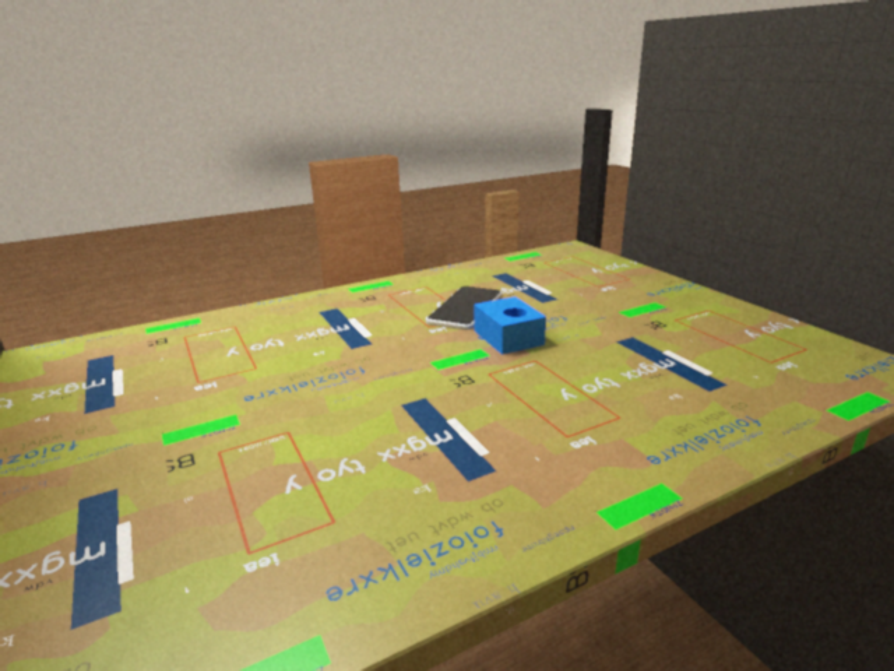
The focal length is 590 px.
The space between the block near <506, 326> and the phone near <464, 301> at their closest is 8mm.
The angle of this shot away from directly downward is 65 deg.
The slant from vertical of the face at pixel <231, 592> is 90 deg.
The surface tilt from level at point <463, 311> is 0 deg.
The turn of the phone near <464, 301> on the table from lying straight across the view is 67 deg.
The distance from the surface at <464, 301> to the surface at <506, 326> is 173mm.
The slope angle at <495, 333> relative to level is 90 deg.
